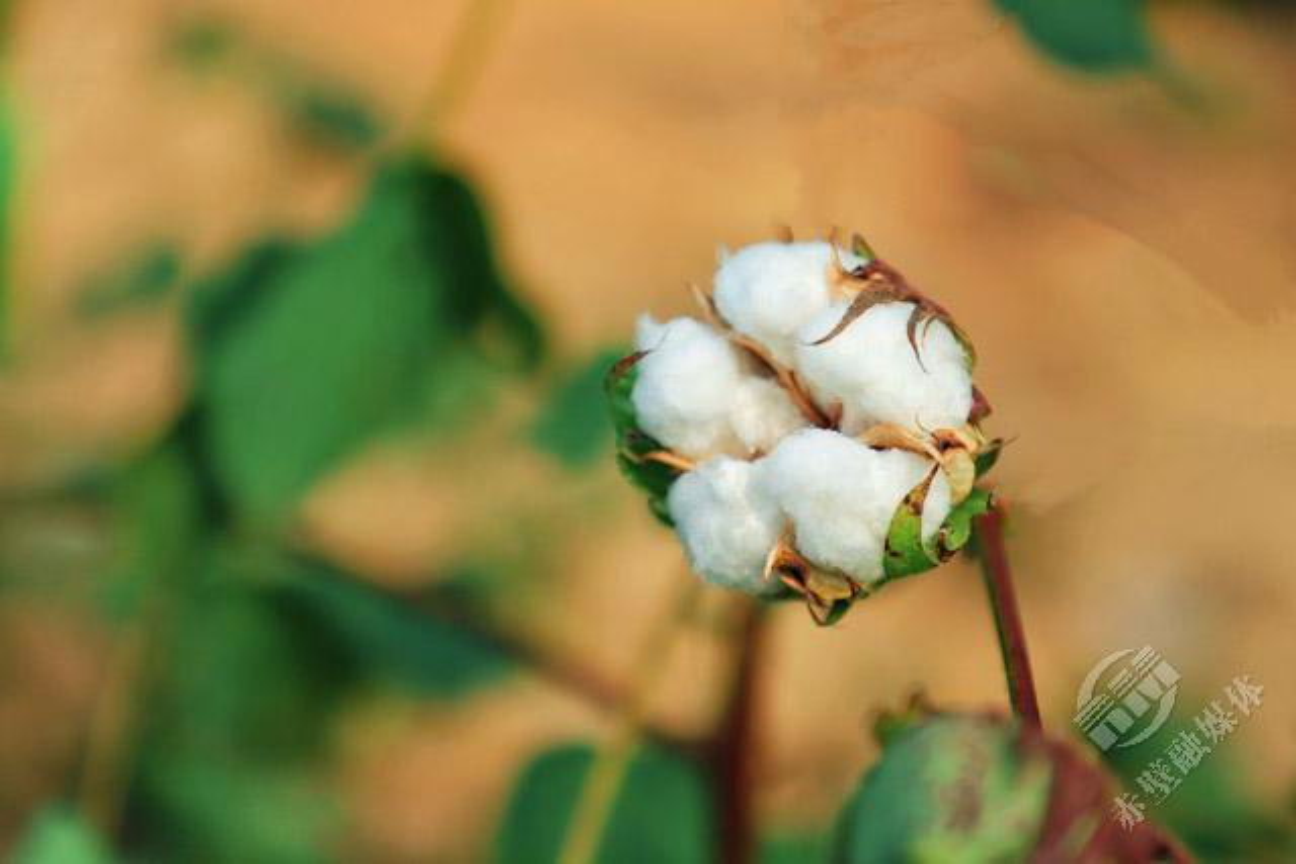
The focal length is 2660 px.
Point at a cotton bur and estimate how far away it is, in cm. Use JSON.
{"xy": [806, 427], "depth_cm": 42.5}
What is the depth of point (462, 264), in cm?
66.4
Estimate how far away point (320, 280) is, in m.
0.649
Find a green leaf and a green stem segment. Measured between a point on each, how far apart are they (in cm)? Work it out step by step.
Green leaf: at (347, 336), depth: about 64.9 cm
Green stem segment: at (1007, 616), depth: about 42.3 cm
Difference in the image plane: about 14.1 cm
Depth difference = 64.9 - 42.3 = 22.6 cm
Total distance = sqrt(difference in the image plane^2 + depth difference^2) = sqrt(14.1^2 + 22.6^2) = 26.6 cm
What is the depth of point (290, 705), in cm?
79.5
